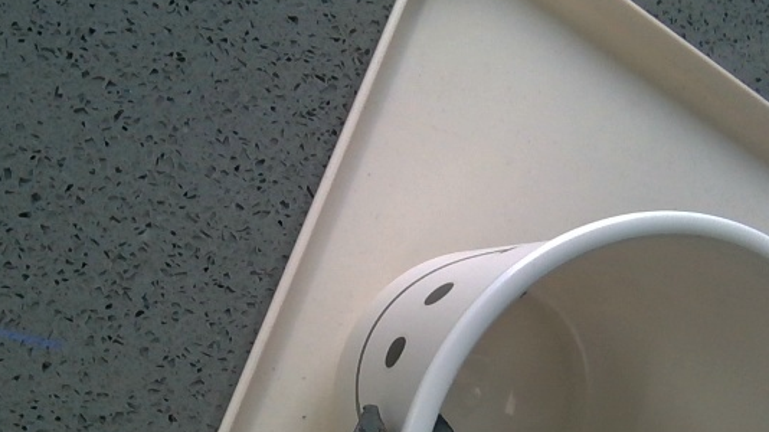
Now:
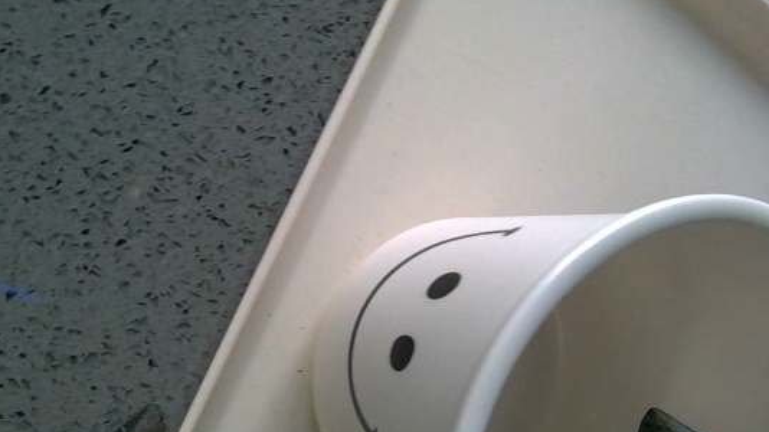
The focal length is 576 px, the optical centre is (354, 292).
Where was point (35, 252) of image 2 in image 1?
[66, 327]
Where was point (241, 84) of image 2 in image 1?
[237, 167]
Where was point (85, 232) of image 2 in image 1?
[108, 307]
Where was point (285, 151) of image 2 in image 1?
[280, 223]
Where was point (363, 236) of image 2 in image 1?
[353, 292]
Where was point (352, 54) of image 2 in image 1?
[333, 132]
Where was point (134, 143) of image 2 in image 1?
[147, 226]
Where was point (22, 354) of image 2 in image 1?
[57, 418]
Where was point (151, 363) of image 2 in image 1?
[171, 418]
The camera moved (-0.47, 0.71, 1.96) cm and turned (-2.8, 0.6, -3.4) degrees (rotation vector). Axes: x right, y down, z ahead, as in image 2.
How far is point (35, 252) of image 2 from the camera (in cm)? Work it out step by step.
Match in image 1: (66, 327)
Lens distortion: small
With the camera's turn undone = (66, 327) rotated by (2.8, -0.6, 3.4) degrees = (58, 282)
Parallax in y = 282 - 252 = 30 px
Pixels from centre = 282 - 292 = -10 px
Depth = (focal length × move down - pixels from centre × move ahead) / parallax = (576 × 0.71 - (-10) × 1.96) / 30 = (408.96 - (-19.6)) / 30 = 428.56 / 30 = 14.3 cm
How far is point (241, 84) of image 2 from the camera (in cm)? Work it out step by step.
Match in image 1: (237, 167)
Lens distortion: small
With the camera's turn undone = (237, 167) rotated by (2.8, -0.6, 3.4) degrees = (238, 130)
Parallax in y = 130 - 84 = 46 px
Pixels from centre = 130 - 292 = -162 px
Depth = (focal length × move down - pixels from centre × move ahead) / parallax = (576 × 0.71 - (-162) × 1.96) / 46 = (408.96 - (-317.52)) / 46 = 726.48 / 46 = 15.8 cm
